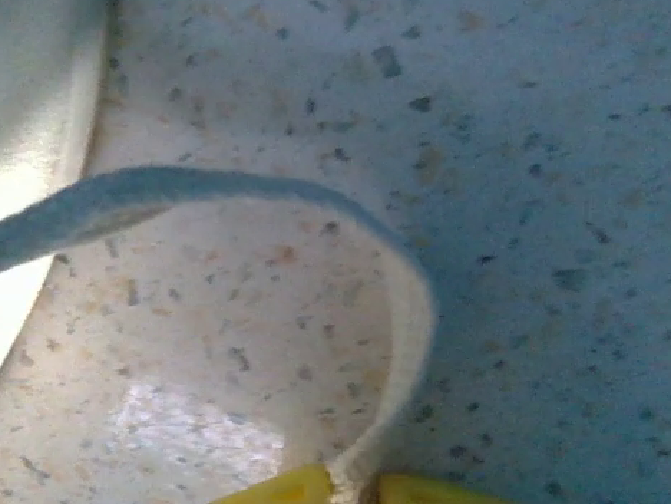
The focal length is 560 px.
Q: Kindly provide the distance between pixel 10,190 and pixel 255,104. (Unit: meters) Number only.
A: 0.047
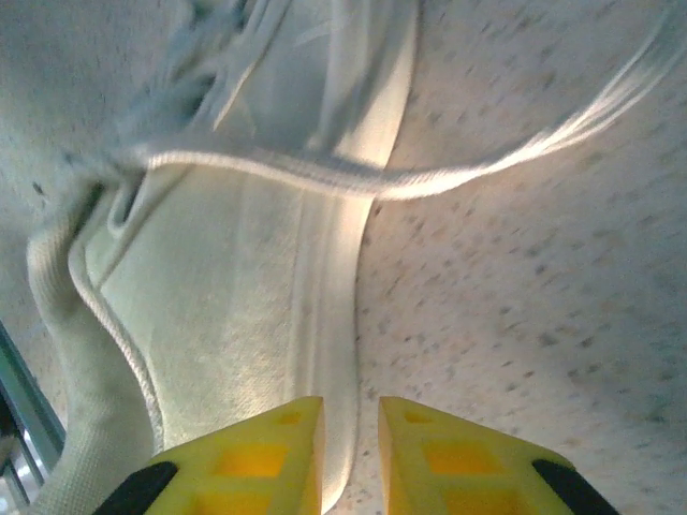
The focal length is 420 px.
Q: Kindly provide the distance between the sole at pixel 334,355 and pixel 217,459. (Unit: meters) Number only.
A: 0.080
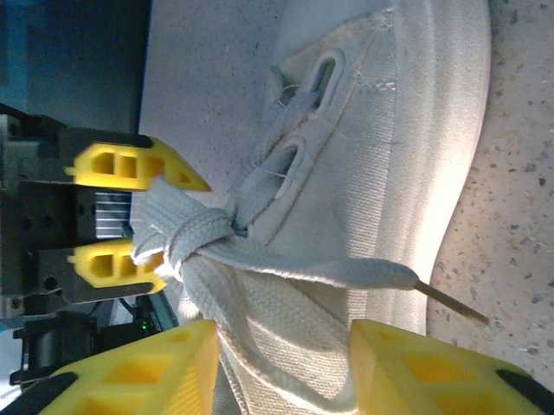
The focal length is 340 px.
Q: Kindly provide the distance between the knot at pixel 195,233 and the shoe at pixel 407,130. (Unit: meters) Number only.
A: 0.074
